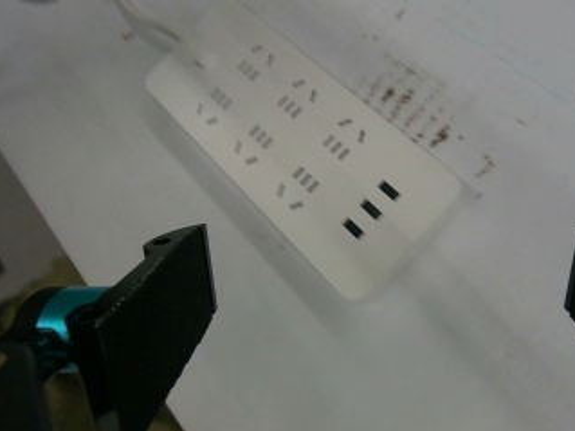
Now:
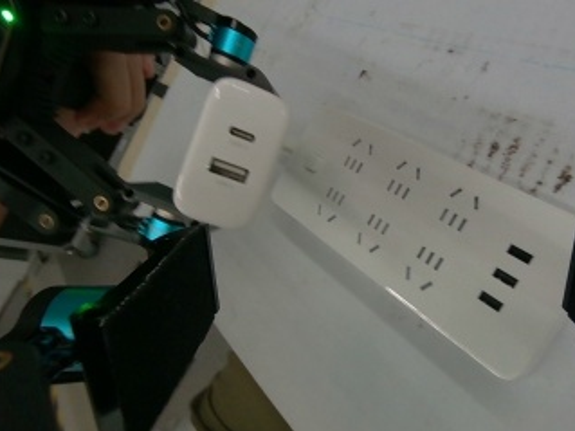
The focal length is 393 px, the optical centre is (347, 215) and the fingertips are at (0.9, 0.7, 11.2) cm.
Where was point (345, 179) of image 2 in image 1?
[235, 83]
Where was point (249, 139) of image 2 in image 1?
out of view
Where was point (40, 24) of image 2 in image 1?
out of view
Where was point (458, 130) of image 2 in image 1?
[361, 67]
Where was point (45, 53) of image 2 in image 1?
out of view
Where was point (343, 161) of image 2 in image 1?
[237, 64]
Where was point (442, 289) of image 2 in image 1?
[311, 211]
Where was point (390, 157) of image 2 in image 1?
[288, 73]
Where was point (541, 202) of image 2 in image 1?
[419, 150]
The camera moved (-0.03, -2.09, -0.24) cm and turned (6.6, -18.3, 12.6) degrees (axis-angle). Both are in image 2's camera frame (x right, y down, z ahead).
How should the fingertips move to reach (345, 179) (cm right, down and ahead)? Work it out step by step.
Match in image 1: (235, 83)
Lens distortion: small
With the camera's turn undone = (235, 83) rotated by (-6.6, 18.3, -12.6) degrees = (345, 149)
Shift in y = 149 - 179 = -30 px
Pixels from centre = 149 - 215 = -66 px
Depth = (focal length * move down - pixels from centre * move ahead) / shift = (393 * (-2.09) - (-66) * (-0.24)) / (-30) = (-821.37 - 15.84) / (-30) = -837.21 / (-30) = 27.9 cm
Right of the camera = (x - centre x) * depth / focal length = (345 - 347) * 27.9 / 393 = -0.1 cm
Down from the camera = (y - centre y) * depth / focal length = (179 - 215) * 27.9 / 393 = -2.6 cm
Offset = (right, down, depth) - fingertips = (-0.1, -2.6, 27.9) - (0.9, 0.7, 11.2) = (-1.0, -3.3, 16.7) cm
Between the fingers? no
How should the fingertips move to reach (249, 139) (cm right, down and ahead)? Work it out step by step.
Match in image 1: out of view, so can't triangulate
Estimated depth ≈ 12.8 cm
Right of the camera = (x - centre x) * depth / focal length = (249 - 347) * 12.8 / 393 = -3.2 cm
Down from the camera = (y - centre y) * depth / focal length = (139 - 215) * 12.8 / 393 = -2.5 cm
Offset = (right, down, depth) - fingertips = (-3.2, -2.5, 12.8) - (0.9, 0.7, 11.2) = (-4.1, -3.2, 1.6) cm
Between the fingers? no
